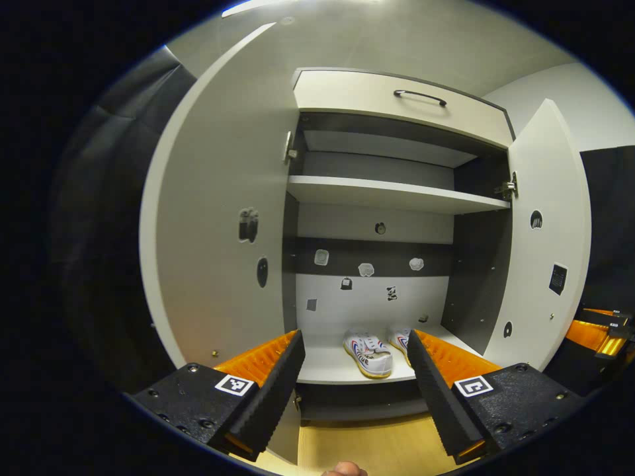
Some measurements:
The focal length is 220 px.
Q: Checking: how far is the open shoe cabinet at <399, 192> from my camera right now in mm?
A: 383
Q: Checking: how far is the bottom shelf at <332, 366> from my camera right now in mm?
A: 438
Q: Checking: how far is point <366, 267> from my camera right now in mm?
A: 636
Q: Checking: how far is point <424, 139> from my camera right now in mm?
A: 407
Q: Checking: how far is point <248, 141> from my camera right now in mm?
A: 201
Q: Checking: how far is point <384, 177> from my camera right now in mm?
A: 639
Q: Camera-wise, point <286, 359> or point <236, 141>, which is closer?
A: point <286, 359>
